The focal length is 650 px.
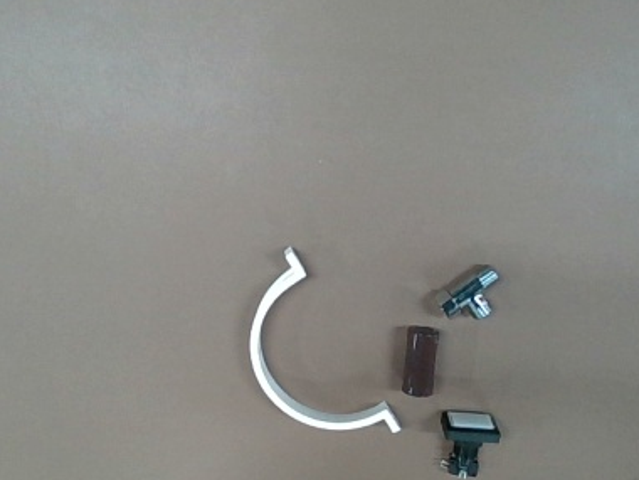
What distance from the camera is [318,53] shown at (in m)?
0.585

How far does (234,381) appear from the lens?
2.037 feet

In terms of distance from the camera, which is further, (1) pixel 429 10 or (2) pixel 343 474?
(2) pixel 343 474

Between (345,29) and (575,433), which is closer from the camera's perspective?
(345,29)

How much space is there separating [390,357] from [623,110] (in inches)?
11.86

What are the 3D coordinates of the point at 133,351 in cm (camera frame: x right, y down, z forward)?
(-18.0, 10.7, 61.8)

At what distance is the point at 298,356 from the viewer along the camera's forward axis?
0.618 metres

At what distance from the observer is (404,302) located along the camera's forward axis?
61.0cm

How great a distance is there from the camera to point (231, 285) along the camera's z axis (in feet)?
2.001

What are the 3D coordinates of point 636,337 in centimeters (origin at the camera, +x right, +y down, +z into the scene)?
(29.8, 9.2, 61.4)

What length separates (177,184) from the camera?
599 millimetres

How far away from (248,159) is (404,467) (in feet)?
1.095

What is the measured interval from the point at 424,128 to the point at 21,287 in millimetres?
404

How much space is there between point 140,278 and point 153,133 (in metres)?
0.134

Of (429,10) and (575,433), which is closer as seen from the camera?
(429,10)

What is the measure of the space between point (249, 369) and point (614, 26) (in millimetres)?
445

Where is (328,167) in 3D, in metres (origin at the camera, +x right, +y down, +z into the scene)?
(0.008, -0.064, 0.597)

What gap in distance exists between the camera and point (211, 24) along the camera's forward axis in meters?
0.582

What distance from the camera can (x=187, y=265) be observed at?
0.608m

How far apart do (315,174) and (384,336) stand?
164mm

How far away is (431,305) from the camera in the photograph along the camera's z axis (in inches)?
24.05
